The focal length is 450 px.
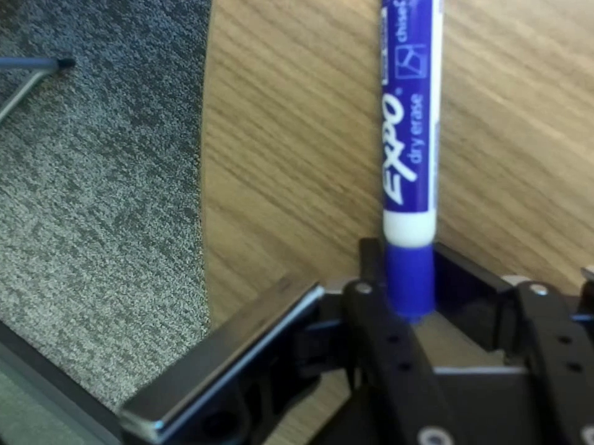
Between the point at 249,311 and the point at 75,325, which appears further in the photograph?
the point at 75,325

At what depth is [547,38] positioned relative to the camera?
13.3cm

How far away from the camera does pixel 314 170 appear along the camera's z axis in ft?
0.585

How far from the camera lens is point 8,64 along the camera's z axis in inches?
36.14

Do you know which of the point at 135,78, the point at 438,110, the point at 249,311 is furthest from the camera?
the point at 135,78

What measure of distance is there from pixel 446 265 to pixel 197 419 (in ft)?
0.316

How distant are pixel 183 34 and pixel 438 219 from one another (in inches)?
34.51

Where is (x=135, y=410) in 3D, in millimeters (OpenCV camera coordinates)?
(-29, 34, 85)

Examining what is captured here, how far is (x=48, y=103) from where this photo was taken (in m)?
1.035

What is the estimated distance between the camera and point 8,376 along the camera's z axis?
4.130 ft

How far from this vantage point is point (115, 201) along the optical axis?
1.060 m

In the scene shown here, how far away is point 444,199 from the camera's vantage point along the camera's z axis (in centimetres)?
15.7

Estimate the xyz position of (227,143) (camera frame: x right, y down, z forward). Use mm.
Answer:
(-28, -32, 186)

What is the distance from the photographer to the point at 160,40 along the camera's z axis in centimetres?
92.4

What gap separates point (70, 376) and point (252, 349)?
1365 mm

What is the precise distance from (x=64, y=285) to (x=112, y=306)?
13.8 centimetres

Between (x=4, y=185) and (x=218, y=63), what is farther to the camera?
(x=4, y=185)

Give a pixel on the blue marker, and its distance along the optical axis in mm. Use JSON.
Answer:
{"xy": [413, 148], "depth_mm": 144}
